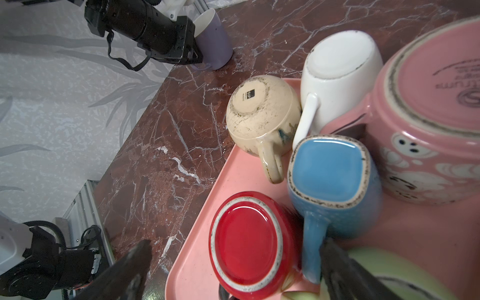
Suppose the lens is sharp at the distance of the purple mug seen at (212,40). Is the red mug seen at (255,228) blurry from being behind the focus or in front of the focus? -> in front of the focus
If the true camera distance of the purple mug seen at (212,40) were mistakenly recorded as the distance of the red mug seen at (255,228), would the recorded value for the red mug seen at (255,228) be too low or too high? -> too high
